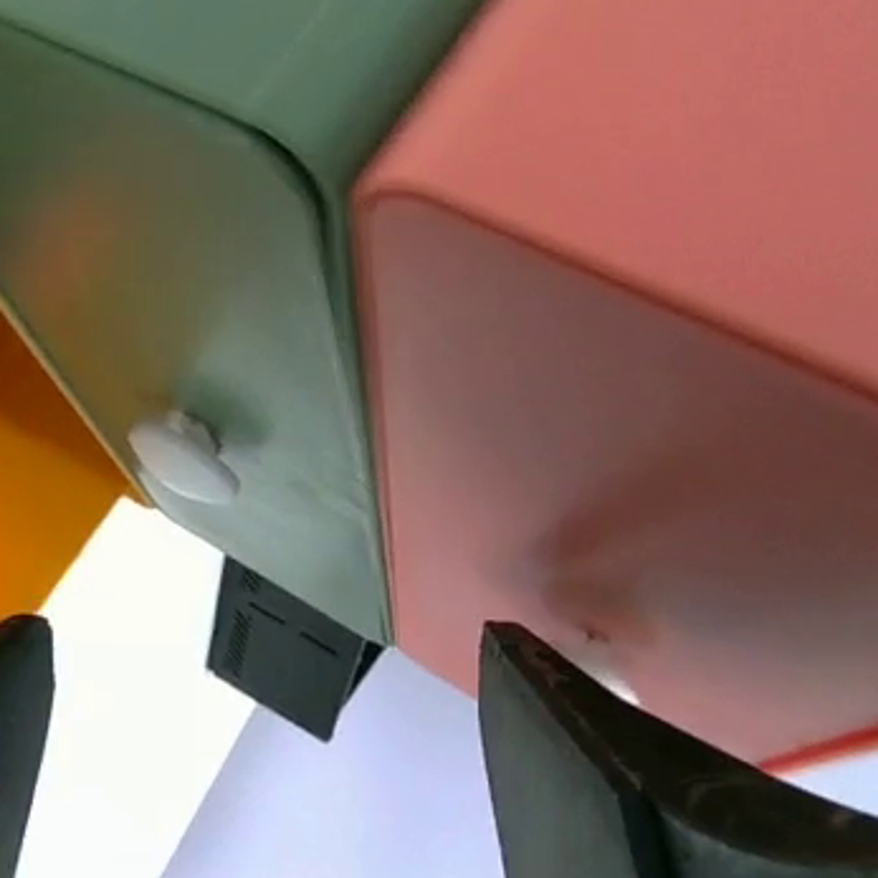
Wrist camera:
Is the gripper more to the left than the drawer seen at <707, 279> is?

yes

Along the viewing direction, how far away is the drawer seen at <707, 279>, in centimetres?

7.0 centimeters

